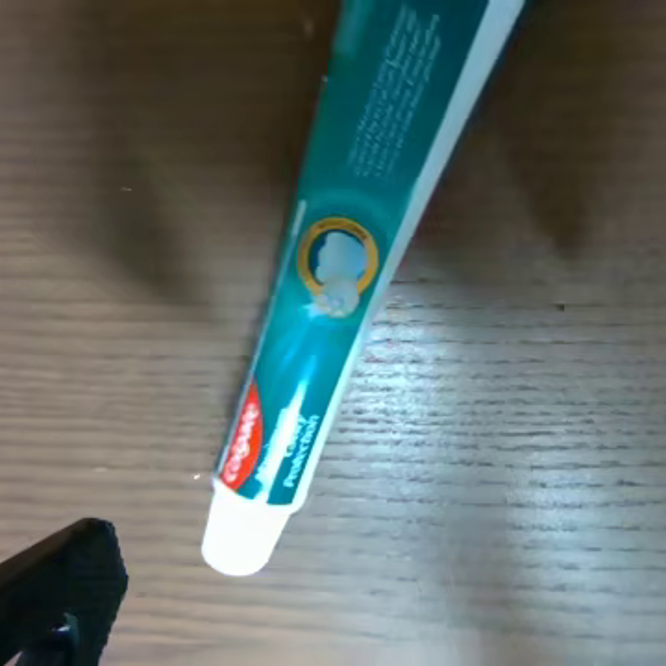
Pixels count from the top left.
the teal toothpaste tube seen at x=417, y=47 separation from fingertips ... 8.3 cm.
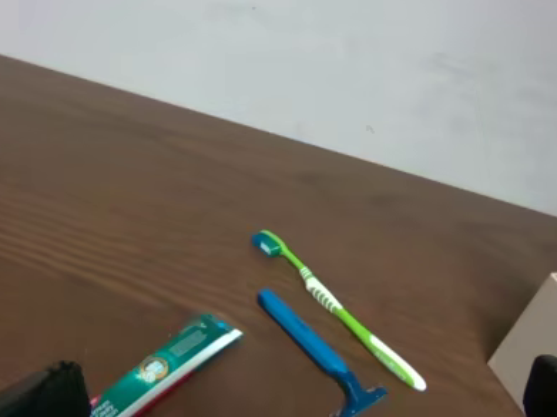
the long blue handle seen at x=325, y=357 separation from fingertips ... 21.3 cm.
